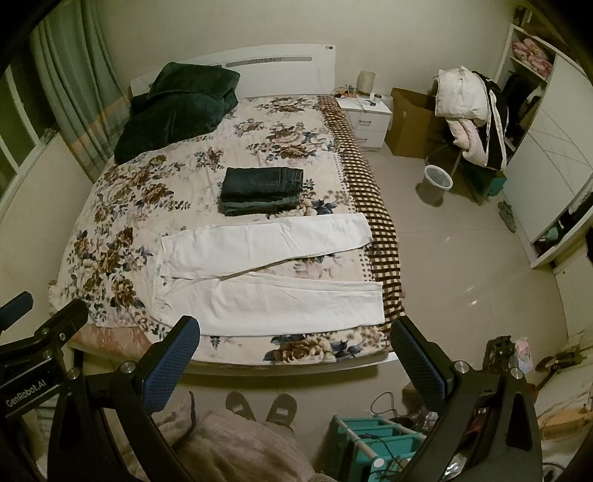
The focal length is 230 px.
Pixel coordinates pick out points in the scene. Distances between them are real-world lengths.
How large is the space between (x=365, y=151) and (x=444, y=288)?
4.642ft

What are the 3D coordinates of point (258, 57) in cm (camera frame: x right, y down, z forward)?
(-28.3, -157.9, 134.2)

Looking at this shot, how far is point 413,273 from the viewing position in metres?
1.363

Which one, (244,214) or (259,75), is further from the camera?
(259,75)

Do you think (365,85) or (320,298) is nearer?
(320,298)

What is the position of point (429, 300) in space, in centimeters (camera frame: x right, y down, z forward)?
(88.6, 32.4, 126.3)

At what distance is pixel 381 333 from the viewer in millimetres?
719

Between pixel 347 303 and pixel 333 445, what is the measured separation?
819 mm

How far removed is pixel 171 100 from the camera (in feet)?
3.875

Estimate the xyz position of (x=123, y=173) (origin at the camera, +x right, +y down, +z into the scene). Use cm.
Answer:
(-112.0, -50.9, 113.2)

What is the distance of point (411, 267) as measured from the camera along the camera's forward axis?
1384mm

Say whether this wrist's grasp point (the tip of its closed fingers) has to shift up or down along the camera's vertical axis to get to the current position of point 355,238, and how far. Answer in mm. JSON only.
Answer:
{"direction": "up", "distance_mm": 86}

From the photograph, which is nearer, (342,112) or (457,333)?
(457,333)

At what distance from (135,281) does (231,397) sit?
0.743 meters

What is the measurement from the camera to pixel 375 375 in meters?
1.050

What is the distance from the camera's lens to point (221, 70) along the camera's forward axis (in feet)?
4.346

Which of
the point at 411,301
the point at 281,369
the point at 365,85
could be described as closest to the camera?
the point at 281,369

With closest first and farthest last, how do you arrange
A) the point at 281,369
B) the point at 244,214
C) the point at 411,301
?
the point at 281,369 < the point at 244,214 < the point at 411,301

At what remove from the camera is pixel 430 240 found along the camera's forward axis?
1.486 meters

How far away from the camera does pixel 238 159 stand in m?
1.140

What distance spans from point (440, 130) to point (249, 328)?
7.341ft

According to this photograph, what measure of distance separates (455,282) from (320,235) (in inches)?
46.32

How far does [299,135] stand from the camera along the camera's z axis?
125.0 cm

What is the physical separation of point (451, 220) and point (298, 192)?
148.0cm

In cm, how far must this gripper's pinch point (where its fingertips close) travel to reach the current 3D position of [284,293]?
66.2

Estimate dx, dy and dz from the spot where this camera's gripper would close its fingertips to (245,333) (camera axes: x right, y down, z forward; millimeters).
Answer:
(-165, 245, 600)

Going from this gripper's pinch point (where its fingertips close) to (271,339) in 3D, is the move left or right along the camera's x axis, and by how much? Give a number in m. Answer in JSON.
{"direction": "left", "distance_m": 0.076}
